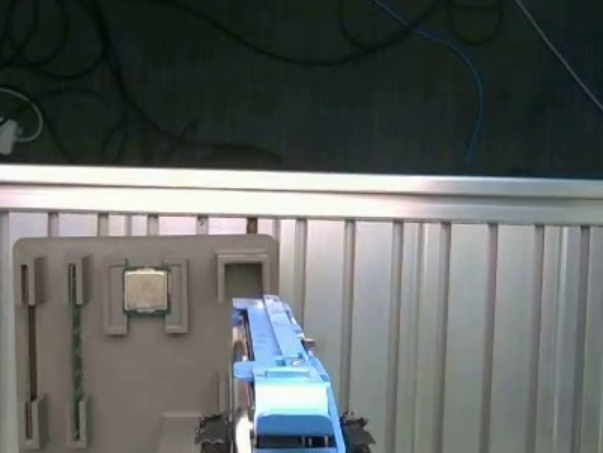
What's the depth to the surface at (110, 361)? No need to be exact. ~46 cm
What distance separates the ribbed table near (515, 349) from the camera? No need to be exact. ~51 cm
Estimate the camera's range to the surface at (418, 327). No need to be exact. ~50 cm
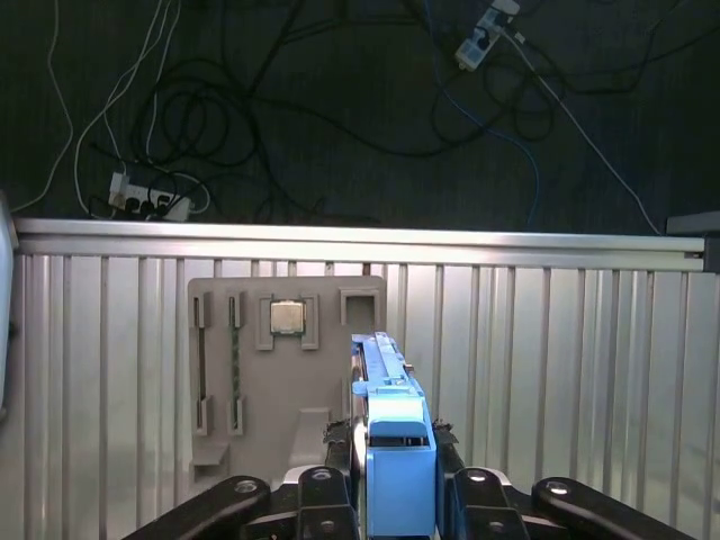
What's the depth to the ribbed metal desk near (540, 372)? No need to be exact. ~49 cm
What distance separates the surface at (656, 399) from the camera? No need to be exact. ~50 cm
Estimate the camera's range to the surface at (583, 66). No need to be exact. ~131 cm
